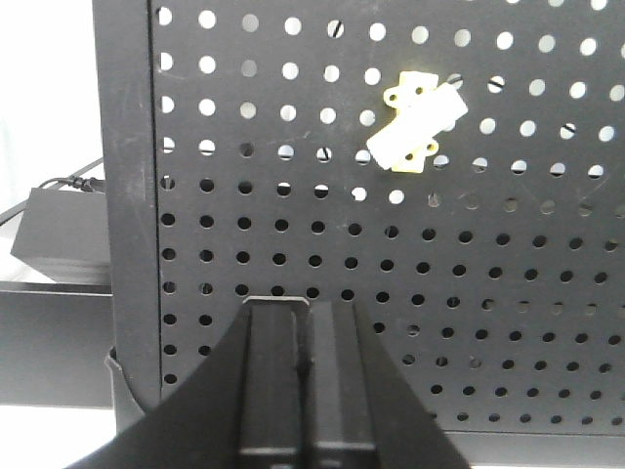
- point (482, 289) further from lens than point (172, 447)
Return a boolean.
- True
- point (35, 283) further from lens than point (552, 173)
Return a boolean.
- True
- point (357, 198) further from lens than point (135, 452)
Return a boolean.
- True
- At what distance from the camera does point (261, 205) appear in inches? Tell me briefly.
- 7.8 in from the camera.
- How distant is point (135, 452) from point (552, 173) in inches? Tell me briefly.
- Just about 7.3 in.
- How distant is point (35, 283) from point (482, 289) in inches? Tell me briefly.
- ~8.5 in
